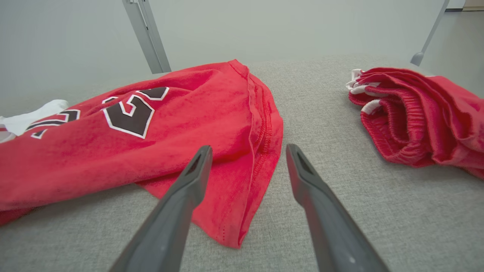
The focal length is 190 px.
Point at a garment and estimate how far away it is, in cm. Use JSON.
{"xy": [422, 113], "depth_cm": 14.1}
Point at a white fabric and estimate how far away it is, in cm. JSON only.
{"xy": [53, 106], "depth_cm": 26.5}
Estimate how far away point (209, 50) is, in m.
0.648
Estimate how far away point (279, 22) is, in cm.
60.8
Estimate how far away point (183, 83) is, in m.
0.266
